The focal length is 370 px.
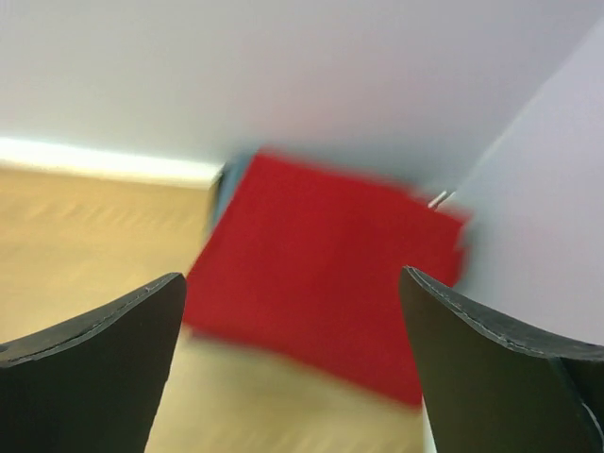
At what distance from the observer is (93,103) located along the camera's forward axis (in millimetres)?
421

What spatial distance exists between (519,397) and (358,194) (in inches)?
14.26

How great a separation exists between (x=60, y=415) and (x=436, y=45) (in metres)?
0.32

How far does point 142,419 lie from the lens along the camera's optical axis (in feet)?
0.36

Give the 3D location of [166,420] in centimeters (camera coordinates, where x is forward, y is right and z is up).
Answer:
(39.4, -14.6, -20.4)

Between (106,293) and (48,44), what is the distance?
0.27 meters

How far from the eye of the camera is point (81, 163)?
0.52m

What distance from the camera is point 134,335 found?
105 millimetres

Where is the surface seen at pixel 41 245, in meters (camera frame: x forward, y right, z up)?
(0.466, -0.332, -0.021)

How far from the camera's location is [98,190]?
49.9 centimetres

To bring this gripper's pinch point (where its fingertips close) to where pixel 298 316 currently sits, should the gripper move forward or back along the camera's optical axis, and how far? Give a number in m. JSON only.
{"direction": "forward", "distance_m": 0.205}

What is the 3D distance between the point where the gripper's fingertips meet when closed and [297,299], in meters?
0.22

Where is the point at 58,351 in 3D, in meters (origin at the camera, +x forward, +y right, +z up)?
(0.074, -0.049, -0.025)

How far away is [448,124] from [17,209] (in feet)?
1.77

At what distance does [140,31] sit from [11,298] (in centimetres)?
34.9

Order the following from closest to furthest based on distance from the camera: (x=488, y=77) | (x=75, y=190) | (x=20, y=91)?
(x=488, y=77), (x=20, y=91), (x=75, y=190)

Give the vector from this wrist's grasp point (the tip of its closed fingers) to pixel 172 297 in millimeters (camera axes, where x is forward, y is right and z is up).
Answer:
(-15, -42, -5)

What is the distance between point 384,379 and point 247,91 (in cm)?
31.0

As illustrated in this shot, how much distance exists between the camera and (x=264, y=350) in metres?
0.35

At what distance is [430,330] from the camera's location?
0.373 ft

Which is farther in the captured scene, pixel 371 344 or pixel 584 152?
pixel 371 344

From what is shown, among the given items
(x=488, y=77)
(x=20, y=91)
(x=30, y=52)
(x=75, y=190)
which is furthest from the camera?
(x=75, y=190)

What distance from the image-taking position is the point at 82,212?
48.5cm

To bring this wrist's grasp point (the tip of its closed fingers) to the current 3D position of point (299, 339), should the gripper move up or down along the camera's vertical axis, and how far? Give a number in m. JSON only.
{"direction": "down", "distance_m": 0.084}

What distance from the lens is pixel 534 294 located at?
0.30 meters

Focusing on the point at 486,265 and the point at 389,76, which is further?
the point at 486,265

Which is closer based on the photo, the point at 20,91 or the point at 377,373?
the point at 377,373
